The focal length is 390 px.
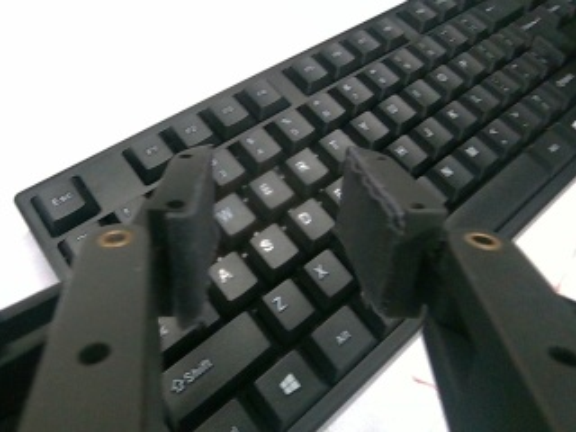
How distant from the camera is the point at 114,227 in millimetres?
78

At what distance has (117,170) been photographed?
0.147 metres

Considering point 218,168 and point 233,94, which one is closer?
point 218,168

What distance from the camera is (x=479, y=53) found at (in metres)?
0.214

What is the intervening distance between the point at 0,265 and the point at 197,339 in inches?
3.28

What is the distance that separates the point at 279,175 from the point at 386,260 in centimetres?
8.1

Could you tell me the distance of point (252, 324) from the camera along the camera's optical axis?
0.418 feet

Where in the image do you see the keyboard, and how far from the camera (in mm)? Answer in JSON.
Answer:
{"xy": [373, 116], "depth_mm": 179}

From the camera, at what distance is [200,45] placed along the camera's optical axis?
213 millimetres

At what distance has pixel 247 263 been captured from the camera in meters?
0.140

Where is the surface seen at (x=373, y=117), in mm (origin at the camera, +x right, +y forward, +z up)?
(38, 179, 44)

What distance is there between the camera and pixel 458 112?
0.623ft

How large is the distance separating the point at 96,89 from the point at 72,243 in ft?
0.312

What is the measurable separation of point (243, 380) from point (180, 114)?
10.9 centimetres

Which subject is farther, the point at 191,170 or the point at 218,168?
the point at 218,168

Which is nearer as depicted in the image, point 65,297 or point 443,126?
point 65,297

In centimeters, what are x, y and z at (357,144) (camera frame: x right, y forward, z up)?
(3.0, 17.6, 3.1)

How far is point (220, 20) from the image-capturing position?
22.7 centimetres
